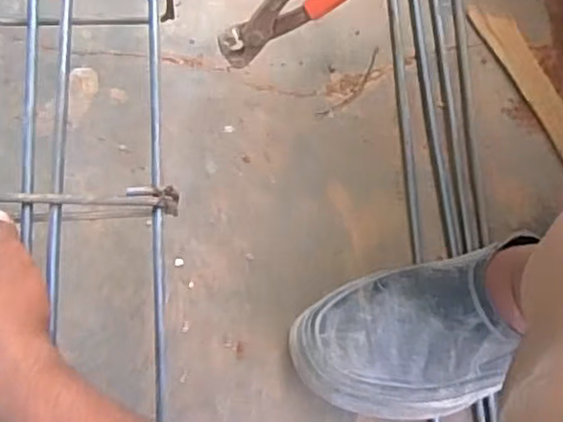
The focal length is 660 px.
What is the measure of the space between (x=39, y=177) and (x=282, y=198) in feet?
0.70

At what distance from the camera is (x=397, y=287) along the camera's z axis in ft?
1.78

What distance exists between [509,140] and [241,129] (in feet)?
0.80

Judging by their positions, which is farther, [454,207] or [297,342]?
[454,207]

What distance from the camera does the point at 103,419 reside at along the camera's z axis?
1.012 feet

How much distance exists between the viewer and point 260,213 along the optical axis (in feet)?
1.91

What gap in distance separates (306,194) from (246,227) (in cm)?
6.2

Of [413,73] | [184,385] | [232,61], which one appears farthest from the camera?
[413,73]

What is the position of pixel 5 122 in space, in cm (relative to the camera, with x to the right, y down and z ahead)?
(-24.5, -7.9, 56.6)

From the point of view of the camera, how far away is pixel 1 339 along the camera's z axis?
0.33m

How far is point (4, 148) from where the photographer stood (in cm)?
56.2

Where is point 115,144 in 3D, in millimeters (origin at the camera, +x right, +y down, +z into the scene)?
(-147, -59, 576)

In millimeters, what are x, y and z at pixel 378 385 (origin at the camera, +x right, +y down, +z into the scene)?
(74, 134, 528)

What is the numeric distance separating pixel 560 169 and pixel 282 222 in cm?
25.6

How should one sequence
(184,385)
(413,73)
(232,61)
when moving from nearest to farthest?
(232,61), (184,385), (413,73)

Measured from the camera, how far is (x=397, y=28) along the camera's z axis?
61.9 cm

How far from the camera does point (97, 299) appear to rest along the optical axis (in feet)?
1.84

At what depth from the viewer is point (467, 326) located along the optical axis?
523 millimetres

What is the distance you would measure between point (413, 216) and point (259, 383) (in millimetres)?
197

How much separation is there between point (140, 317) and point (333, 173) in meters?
0.21

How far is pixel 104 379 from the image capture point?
1.799 ft

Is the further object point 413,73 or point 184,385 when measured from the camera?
point 413,73

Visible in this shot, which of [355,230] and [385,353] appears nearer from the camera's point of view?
[385,353]
